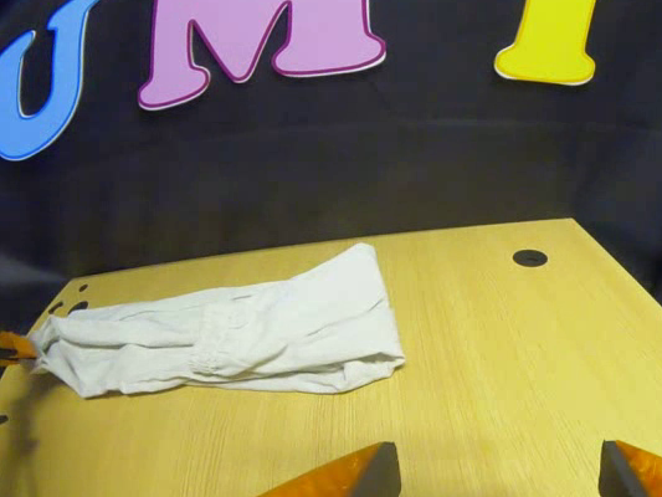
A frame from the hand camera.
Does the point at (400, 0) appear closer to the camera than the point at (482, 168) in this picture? Yes
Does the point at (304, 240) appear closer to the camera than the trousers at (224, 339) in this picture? No
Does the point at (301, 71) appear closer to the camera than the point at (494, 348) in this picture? No
